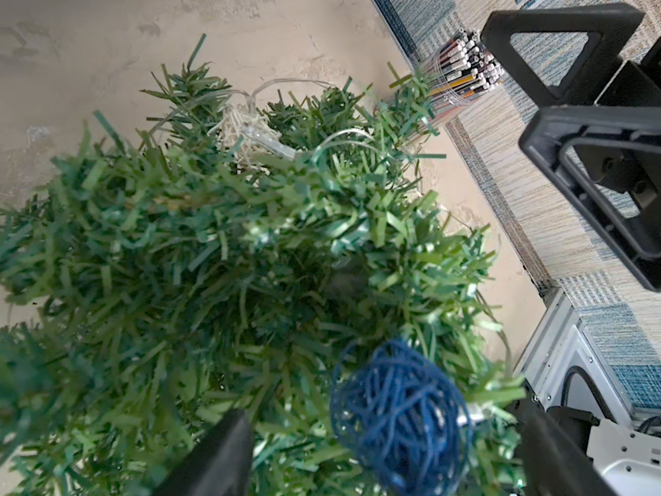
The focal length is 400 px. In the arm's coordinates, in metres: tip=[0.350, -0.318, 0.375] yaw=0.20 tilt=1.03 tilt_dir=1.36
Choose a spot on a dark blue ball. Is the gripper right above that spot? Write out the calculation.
Dark blue ball: pixel (401, 438)
Where the gripper would land: (390, 430)
Gap right in the picture ≈ 0.000 m
Gap up in the picture ≈ -0.001 m
Picture right, in the arm's axes = (cos(yaw), sin(yaw)) = (cos(0.20), sin(0.20)) = (0.980, 0.199)
Picture up, in the arm's axes = (-sin(yaw), cos(yaw)) = (-0.199, 0.980)
Move = gap right × picture right + gap up × picture up = 0.000 × (0.980, 0.199) + (-0.001) × (-0.199, 0.980) = (0.000, -0.001) m
Target = tip + move = (0.350, -0.318) + (0.000, -0.001) = (0.350, -0.319) m
Length of the move = √(0.000² + (-0.001)²) = 0.001 m
Lined up (within 0.02 m)? 0.001 < 0.02, so yes
